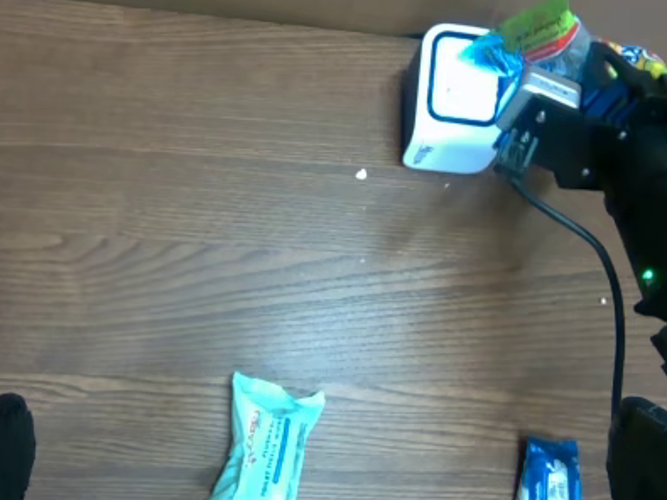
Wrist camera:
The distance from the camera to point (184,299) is 490 mm.
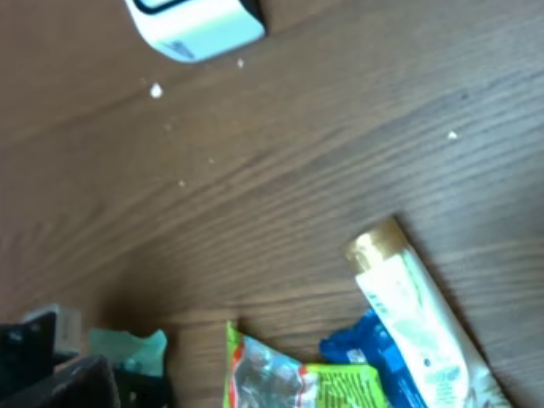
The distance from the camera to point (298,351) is 448 mm.
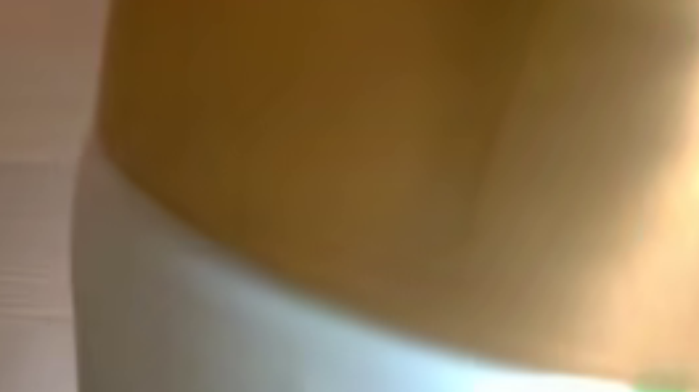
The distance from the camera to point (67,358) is 455 mm.
